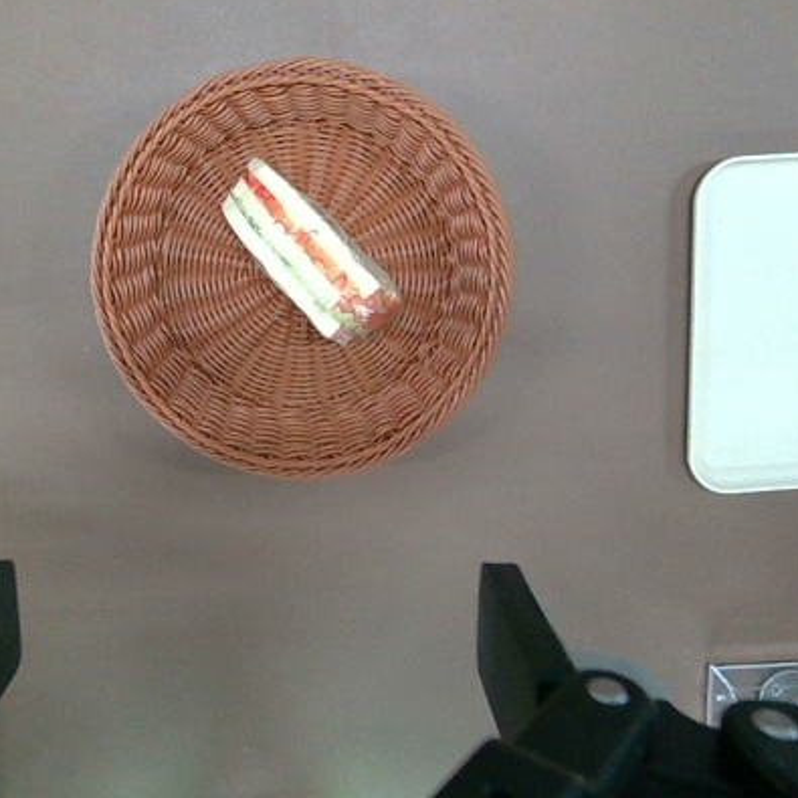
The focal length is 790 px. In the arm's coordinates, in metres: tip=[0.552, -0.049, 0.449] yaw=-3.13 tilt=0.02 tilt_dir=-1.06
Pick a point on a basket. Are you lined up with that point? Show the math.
Basket: at (211, 344)
Going straight down, the gripper lands at: (298, 308)
Error right in the picture ~ -0.067 m
Error up in the picture ~ -0.027 m
Picture right, in the arm's axes = (cos(yaw), sin(yaw)) = (cos(-3.13), sin(-3.13)) = (-1.000, -0.012)
Picture up, in the arm's axes = (-sin(yaw), cos(yaw)) = (0.012, -1.000)
Move = error right * picture right + error up * picture up = -0.067 * (-1.000, -0.012) + (-0.027) * (0.012, -1.000) = (0.067, 0.028) m
Target = tip + move = (0.552, -0.049) + (0.067, 0.028) = (0.619, -0.021) m
Length of the move = sqrt(0.067**2 + 0.028**2) = 0.073 m
Lined up (within 0.02 m)? 0.073 >= 0.02, so no
